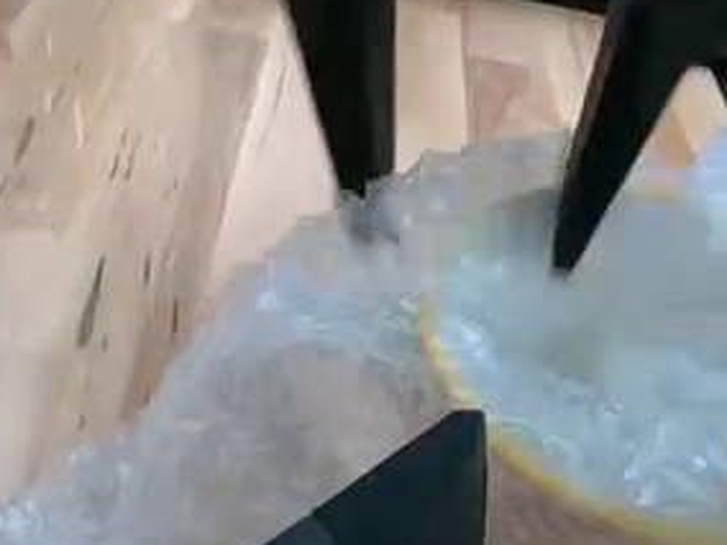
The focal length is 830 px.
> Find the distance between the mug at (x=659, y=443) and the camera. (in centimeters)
12.0 cm
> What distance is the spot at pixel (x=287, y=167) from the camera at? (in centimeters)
32.8 cm
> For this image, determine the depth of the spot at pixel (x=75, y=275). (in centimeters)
27.7 cm
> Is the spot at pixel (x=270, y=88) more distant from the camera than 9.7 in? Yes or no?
yes
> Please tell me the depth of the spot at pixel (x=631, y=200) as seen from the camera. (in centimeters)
16.0 cm
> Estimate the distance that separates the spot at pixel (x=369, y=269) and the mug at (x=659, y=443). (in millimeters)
59 mm
